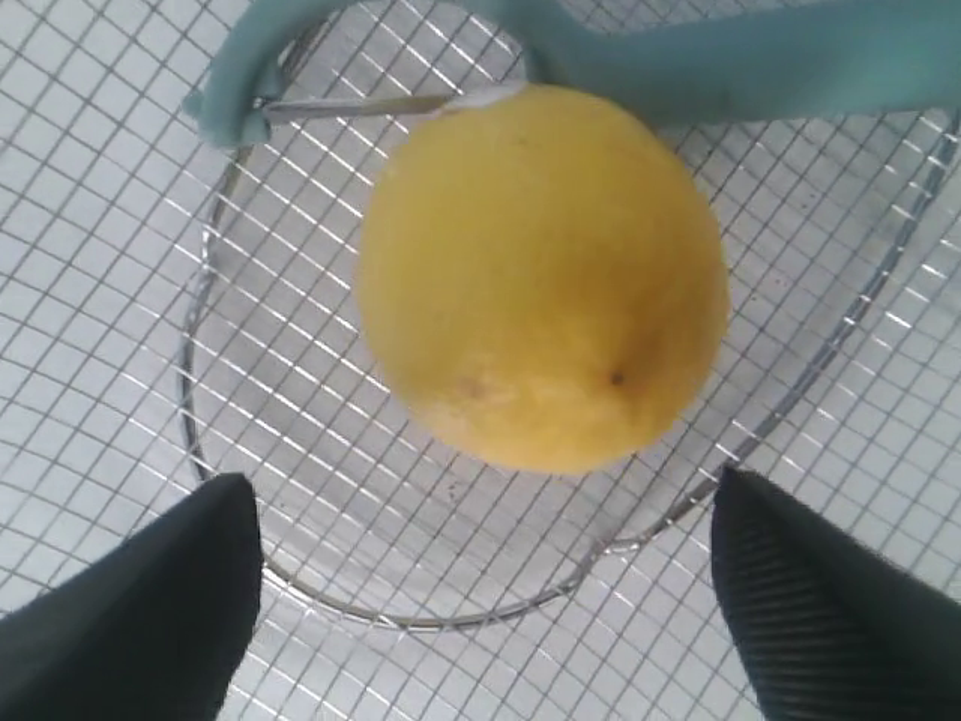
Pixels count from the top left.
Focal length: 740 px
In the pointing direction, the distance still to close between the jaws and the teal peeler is 1.6 inches.
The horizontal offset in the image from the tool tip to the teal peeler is 2.4 inches to the right.
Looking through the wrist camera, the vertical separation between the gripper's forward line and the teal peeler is 2.8 inches up.
